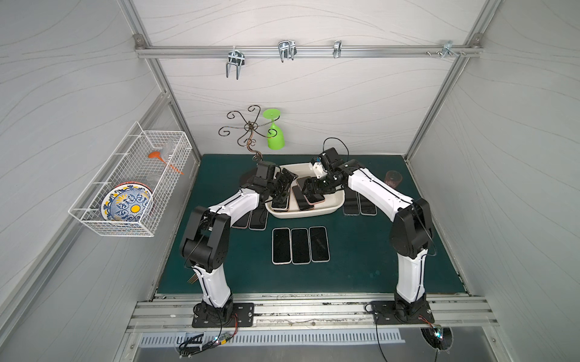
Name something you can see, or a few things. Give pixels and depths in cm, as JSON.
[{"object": "black wire cup stand", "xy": [246, 139], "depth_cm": 84.3}, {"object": "green plastic goblet", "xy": [275, 140], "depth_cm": 101.5}]
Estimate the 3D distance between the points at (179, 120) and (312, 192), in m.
0.732
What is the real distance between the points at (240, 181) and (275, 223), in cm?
29.5
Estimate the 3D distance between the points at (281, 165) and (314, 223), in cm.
32.2
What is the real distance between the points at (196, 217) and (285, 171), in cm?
42.8
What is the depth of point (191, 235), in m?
0.504
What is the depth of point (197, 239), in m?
0.511
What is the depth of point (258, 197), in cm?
68.3
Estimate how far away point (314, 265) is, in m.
0.860
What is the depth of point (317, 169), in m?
0.857
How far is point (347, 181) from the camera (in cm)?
66.2
